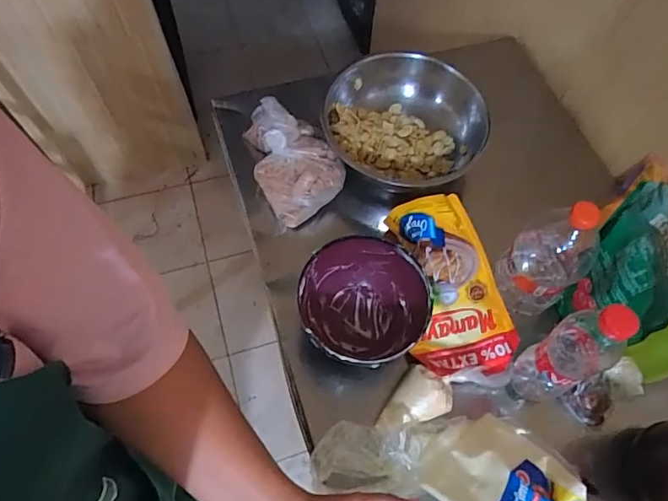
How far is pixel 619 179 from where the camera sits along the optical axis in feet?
2.623

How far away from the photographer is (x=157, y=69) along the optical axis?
1.297 m

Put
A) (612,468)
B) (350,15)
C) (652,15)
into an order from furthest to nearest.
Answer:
(350,15), (652,15), (612,468)

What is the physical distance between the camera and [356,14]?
205.9 cm

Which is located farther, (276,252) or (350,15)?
(350,15)

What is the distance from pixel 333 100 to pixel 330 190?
17.5 centimetres

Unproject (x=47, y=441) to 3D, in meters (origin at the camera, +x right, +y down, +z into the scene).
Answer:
(-0.138, 0.092, 0.237)

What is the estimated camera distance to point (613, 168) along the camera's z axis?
0.805 meters

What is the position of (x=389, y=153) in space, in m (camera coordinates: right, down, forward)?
(0.092, -0.160, 0.789)

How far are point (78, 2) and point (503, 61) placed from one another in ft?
2.948

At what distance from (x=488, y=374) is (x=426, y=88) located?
1.579 feet

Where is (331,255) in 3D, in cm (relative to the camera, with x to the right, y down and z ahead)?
(-0.4, 0.6, 63.4)

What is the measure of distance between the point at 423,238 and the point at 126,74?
102.7 centimetres

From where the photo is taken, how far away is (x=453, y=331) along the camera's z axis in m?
0.660

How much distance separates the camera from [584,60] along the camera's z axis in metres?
0.840

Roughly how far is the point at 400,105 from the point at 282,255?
350 millimetres

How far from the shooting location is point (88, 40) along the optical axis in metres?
1.206

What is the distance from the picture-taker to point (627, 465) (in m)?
0.558

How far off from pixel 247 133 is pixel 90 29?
0.694 meters

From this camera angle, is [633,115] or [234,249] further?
[234,249]

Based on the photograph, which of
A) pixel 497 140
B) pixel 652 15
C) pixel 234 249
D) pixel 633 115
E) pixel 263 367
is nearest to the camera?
pixel 652 15

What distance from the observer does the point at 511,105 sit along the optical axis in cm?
89.2
